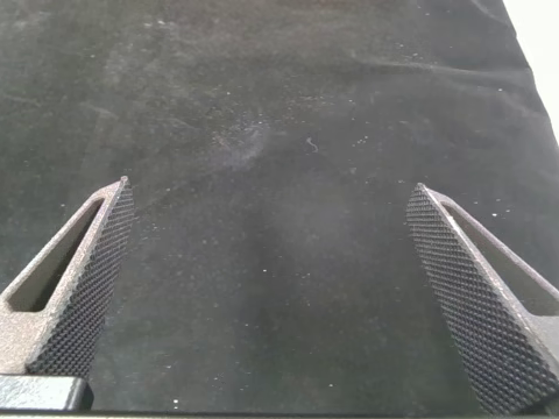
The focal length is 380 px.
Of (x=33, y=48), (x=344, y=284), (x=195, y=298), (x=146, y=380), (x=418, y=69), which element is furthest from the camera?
(x=418, y=69)

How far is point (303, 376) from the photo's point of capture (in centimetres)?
20.2

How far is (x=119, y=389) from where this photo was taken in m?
0.181

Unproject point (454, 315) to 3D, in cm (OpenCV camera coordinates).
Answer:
(4.8, 2.9, 10.9)

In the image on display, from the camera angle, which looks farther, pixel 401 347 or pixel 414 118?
pixel 414 118

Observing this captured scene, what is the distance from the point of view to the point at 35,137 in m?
0.236

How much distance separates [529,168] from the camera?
30.1cm

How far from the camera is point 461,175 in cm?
28.5

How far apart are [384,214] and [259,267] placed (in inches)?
3.66

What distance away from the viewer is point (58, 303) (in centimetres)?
8.0

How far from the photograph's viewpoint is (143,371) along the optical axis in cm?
18.7

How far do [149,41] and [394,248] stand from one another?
24.3 cm

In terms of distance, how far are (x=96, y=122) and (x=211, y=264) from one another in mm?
130

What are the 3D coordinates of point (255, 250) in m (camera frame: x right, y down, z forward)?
(-0.015, 0.025, 0.229)

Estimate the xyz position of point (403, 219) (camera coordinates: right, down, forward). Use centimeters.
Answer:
(8.1, 0.7, 25.8)

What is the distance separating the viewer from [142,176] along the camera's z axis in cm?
23.7

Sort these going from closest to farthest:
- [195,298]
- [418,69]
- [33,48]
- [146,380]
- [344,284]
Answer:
[146,380] < [195,298] < [344,284] < [33,48] < [418,69]

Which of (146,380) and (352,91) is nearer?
(146,380)

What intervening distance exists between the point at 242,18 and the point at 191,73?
0.267 ft

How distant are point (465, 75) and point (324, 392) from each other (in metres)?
0.283

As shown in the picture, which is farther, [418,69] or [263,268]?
[418,69]

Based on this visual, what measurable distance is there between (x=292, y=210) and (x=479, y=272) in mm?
154

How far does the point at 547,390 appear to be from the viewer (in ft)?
0.254
